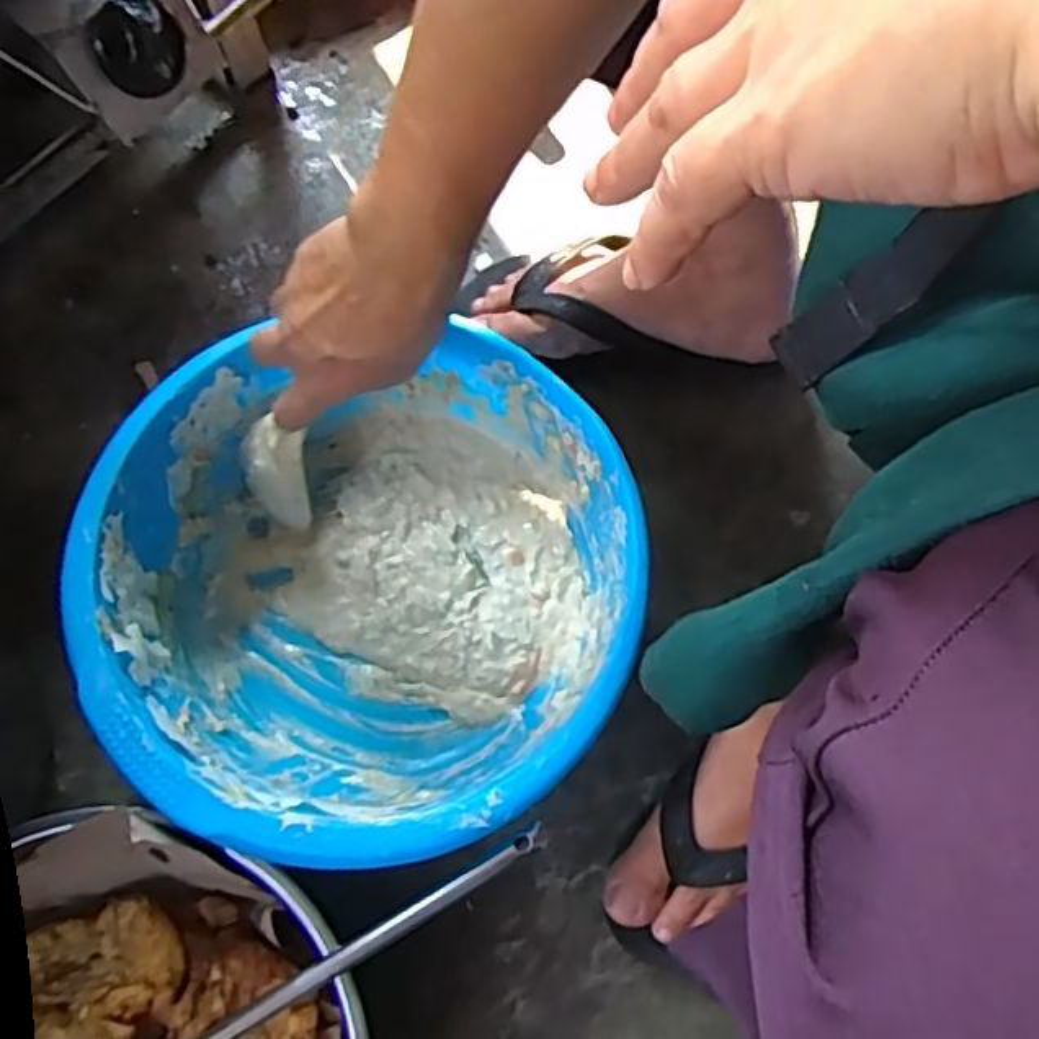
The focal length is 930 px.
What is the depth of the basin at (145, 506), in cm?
52.0
